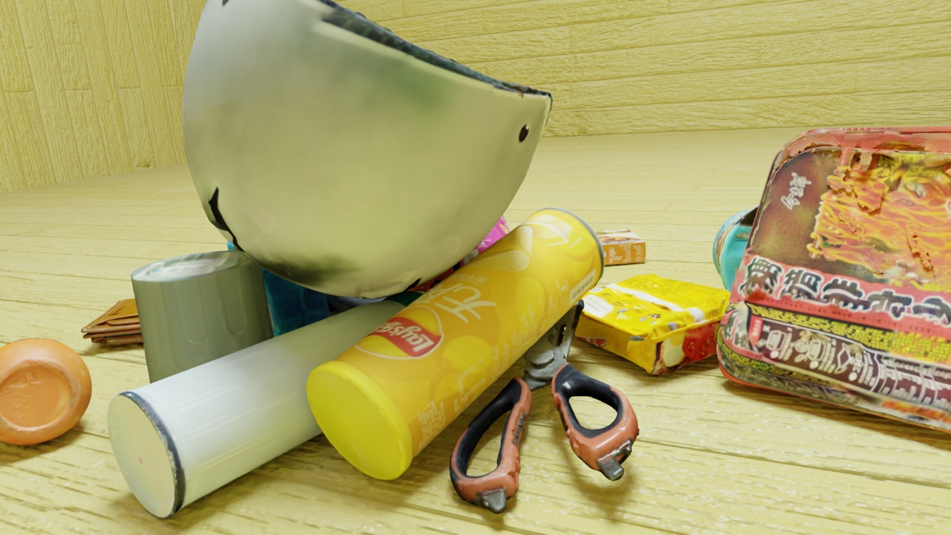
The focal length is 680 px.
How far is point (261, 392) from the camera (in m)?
0.39
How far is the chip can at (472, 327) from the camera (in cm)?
42.0
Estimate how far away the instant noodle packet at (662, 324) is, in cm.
51.7
